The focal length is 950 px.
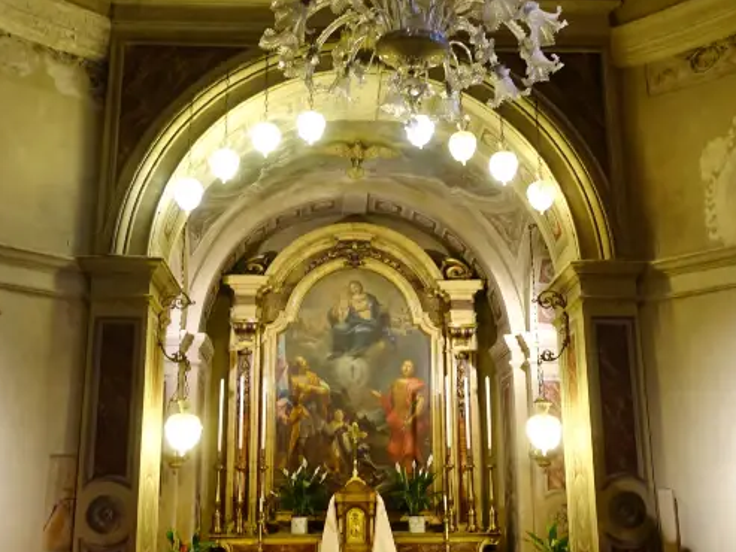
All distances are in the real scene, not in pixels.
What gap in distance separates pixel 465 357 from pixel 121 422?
5.72 metres

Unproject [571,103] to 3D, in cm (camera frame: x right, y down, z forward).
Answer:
(173, -147, 809)

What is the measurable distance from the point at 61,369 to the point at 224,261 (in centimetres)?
476

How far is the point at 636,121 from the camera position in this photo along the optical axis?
8032mm

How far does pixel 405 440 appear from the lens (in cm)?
1183

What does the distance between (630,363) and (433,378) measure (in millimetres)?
4663

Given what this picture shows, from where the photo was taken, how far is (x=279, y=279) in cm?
1219

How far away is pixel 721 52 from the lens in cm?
760

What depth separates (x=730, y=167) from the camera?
7378 mm

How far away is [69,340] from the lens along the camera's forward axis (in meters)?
7.32

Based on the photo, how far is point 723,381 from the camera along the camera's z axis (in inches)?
282

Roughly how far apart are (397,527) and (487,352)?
256cm

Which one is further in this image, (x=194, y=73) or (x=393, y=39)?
(x=194, y=73)

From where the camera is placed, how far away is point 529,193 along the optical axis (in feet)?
20.9

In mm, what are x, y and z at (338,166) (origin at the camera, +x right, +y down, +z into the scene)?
(-358, -1311, 11334)

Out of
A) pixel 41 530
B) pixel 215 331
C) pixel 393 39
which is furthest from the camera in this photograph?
pixel 215 331

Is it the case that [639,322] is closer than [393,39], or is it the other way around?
[393,39]

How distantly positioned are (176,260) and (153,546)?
3665mm

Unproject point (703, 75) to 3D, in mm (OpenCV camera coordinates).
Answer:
(2713, -1623, 7683)

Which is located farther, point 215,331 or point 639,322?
point 215,331

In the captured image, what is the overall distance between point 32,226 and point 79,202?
0.46 metres

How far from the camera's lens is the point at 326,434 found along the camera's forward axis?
11.8m

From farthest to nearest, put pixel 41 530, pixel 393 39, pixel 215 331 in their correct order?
pixel 215 331 → pixel 41 530 → pixel 393 39
